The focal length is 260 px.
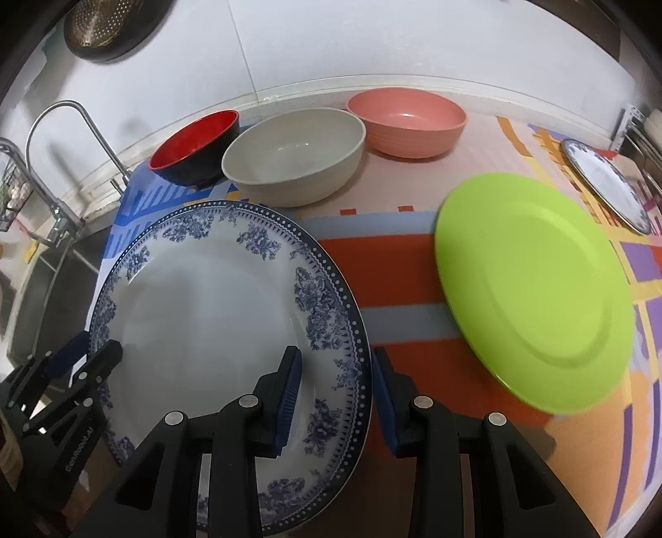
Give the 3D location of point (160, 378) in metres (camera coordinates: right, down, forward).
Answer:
(-0.114, 0.061, 0.130)

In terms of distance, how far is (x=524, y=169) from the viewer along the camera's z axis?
224 millimetres

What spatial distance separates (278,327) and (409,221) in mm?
137

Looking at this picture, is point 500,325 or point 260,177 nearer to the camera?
point 500,325

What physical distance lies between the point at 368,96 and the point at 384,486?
363 mm

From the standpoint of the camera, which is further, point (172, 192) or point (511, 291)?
point (172, 192)

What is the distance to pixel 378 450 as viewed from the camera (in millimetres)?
123

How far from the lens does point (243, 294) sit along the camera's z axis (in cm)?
14.2

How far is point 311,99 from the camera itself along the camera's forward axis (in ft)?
0.945

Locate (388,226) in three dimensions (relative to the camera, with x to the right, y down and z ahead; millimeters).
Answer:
(43, -47, 200)

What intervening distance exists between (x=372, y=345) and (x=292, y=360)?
0.067 meters

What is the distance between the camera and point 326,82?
274 millimetres

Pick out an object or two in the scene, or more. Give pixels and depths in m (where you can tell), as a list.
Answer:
- patterned mat [414, 265]: 0.180 m
- beige bowl [294, 157]: 0.239 m
- pink bowl [408, 124]
- lime green plate [534, 290]: 0.152 m

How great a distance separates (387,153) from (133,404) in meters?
0.310

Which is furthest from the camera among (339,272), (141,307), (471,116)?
(471,116)

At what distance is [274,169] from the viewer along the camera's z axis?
0.235 metres

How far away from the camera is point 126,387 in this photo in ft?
0.414

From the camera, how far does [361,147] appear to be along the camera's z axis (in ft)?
0.591
